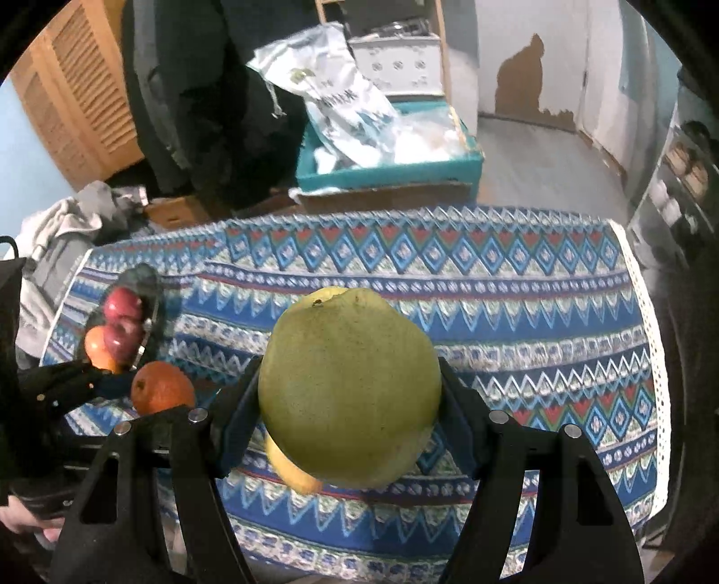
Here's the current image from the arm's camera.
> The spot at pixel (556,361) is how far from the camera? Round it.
22 cm.
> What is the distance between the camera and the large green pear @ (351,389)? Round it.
7 cm.
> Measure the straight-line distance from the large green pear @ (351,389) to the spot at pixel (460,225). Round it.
29 cm.
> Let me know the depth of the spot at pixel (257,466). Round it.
22 cm.
